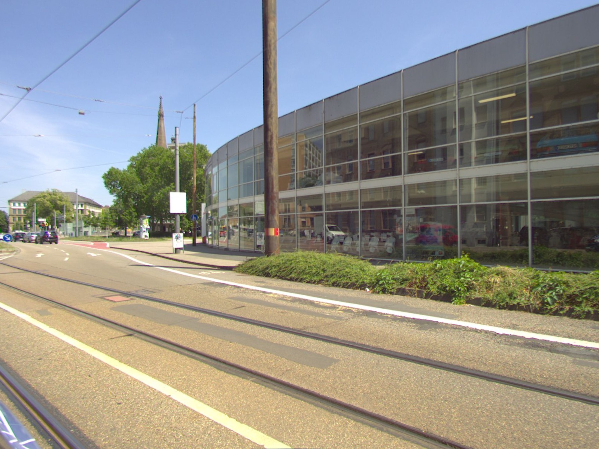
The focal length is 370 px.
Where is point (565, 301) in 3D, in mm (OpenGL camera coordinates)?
(4578, -1294, -6524)

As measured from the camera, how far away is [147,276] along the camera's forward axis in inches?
497

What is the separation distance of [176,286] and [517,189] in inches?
431

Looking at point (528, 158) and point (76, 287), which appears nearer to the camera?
point (76, 287)

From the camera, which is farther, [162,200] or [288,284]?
[162,200]

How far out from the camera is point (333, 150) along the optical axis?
21.0 metres

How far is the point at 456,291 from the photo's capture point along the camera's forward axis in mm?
7551

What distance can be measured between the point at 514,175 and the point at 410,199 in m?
4.02

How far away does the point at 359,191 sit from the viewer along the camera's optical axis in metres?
15.3

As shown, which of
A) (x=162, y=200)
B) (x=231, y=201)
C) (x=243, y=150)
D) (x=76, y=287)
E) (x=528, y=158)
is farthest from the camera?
(x=162, y=200)

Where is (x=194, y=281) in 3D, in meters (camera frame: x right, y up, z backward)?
(-3.19, -1.67, -11.26)

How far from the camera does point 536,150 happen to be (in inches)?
444

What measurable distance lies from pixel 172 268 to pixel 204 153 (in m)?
64.1

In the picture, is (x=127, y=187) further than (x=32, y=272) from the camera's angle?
Yes

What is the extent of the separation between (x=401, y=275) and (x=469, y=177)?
17.2ft

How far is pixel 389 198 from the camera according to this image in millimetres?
15643

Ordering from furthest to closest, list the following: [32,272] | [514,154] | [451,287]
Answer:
[32,272]
[514,154]
[451,287]

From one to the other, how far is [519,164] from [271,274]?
8.07m

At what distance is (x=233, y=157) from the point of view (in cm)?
2401

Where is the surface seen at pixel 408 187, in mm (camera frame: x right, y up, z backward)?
(4176, 1388, -14386)

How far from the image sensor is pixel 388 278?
879 cm

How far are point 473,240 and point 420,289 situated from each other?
15207 millimetres

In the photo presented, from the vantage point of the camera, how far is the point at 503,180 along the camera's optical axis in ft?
40.1
